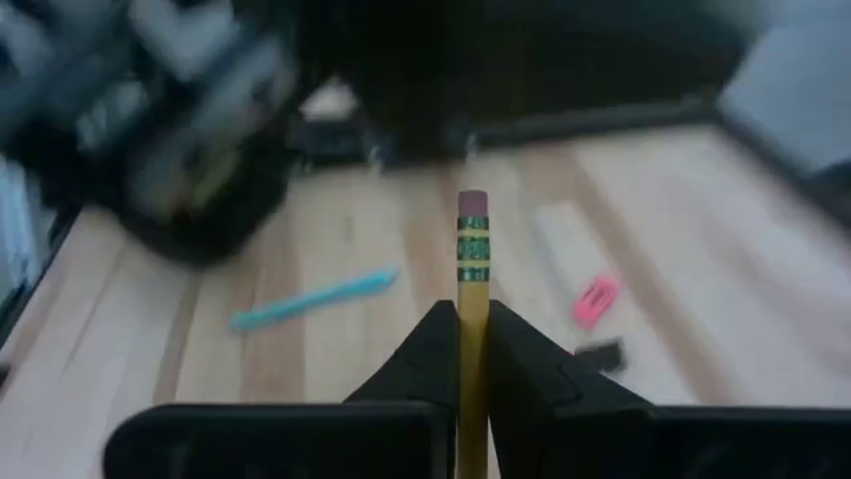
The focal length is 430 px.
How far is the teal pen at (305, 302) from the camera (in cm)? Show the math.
Physical size ≈ 13.7 cm
Edges: (230, 324), (396, 276)
Size in pixels = √((396 − 230)² + (324 − 276)²) = 173 px
Distance = focal length × physical size / size in pixels = 430 × 13.7 / 173 = 34.1 cm
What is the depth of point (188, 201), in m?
0.10
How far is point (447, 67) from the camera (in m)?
0.10
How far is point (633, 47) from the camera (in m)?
0.08
